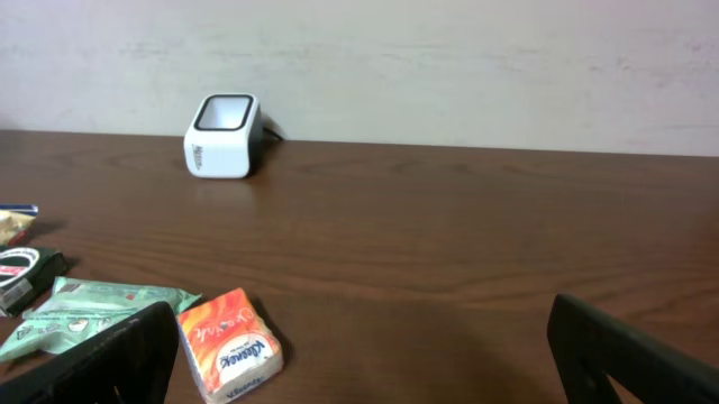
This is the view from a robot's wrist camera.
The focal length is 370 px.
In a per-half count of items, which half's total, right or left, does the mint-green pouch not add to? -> right
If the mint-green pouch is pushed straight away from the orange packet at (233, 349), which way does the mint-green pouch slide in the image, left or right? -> left
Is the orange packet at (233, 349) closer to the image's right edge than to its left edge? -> no
